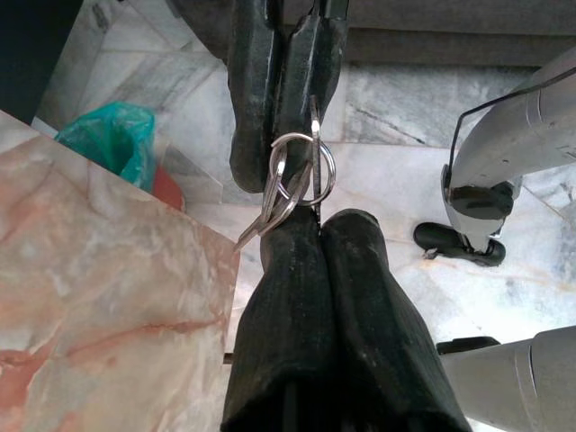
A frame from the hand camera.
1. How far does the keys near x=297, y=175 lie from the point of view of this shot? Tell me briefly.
Looks like 8.6 centimetres.
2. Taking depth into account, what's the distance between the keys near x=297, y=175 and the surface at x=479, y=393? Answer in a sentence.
The distance is about 35.0 centimetres.
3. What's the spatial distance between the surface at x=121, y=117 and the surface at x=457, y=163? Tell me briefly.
65.4 centimetres or so.
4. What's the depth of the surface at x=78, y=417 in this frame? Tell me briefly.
Depth: 33.8 centimetres.
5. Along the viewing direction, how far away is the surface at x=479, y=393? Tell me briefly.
About 33.5 centimetres from the camera.
